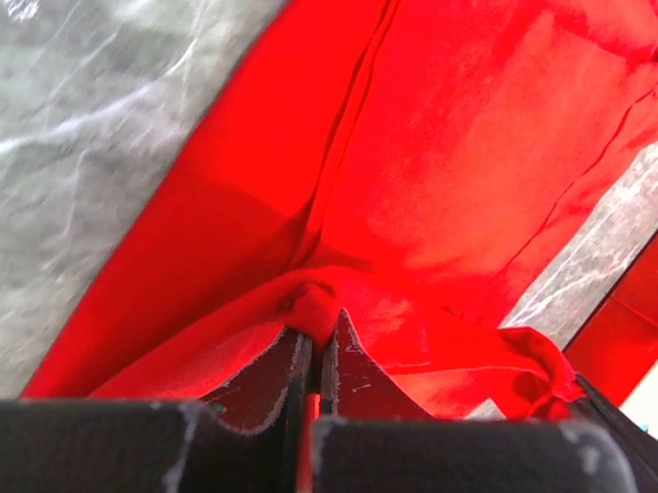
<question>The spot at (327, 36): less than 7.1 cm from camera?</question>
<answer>no</answer>
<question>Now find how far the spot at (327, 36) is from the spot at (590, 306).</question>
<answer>44.7 cm</answer>
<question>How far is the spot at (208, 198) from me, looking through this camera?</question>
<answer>17.5 cm</answer>
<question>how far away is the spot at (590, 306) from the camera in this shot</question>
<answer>50.1 cm</answer>
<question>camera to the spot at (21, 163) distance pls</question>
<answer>13.8 cm</answer>
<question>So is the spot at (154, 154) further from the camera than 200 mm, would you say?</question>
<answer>no</answer>
